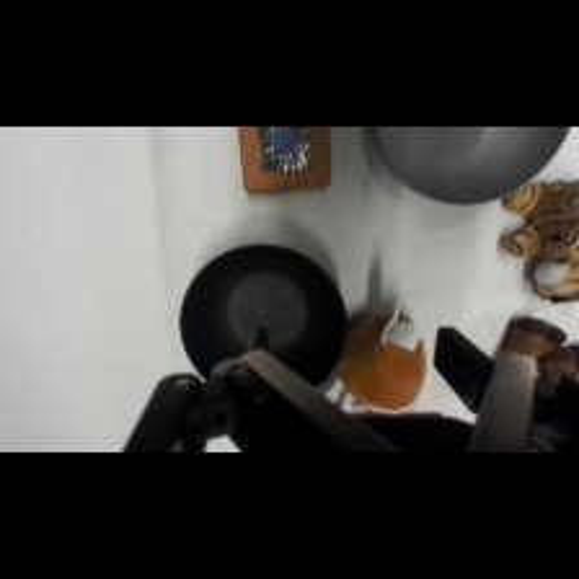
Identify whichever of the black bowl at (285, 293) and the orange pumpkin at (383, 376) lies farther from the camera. The black bowl
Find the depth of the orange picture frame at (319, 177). 0.315 m
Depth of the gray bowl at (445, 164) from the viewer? 0.338 m
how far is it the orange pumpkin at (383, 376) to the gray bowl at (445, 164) 0.237 m
